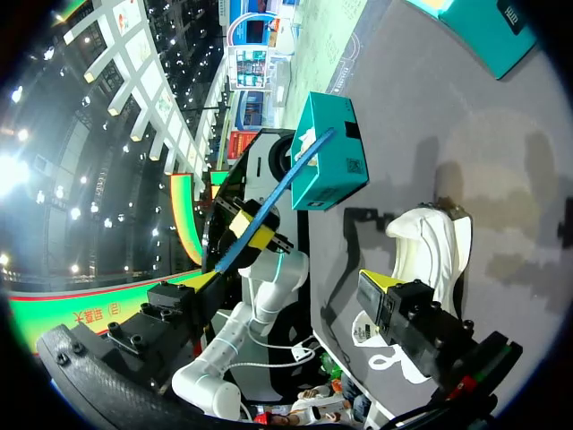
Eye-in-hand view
Give the depth of the surface at 237,133 relative to the camera.
[A] 2737 millimeters
[B] 1717 millimeters
[C] 4364 millimeters
[D] 6957 millimeters
D
Give the depth of the surface at 411,186 relative to the camera.
[A] 152 millimeters
[B] 38 millimeters
[C] 76 millimeters
[D] 306 millimeters
D
Give the depth of the surface at 132,219 relative to the camera.
[A] 4481 millimeters
[B] 2204 millimeters
A
Give the depth of the surface at 392,139 relative to the camera.
[A] 688 millimeters
[B] 354 millimeters
B
Give the depth of the surface at 313,93 relative to the camera.
[A] 51 millimeters
[B] 236 millimeters
[C] 110 millimeters
[D] 509 millimeters
D
Give the depth of the surface at 346,242 relative to the camera.
[A] 1266 millimeters
[B] 276 millimeters
[C] 2713 millimeters
[D] 591 millimeters
D
What's the distance to the surface at 382,310 from the camera position?
[A] 445 millimeters
[B] 79 millimeters
[C] 250 millimeters
[D] 140 millimeters
B
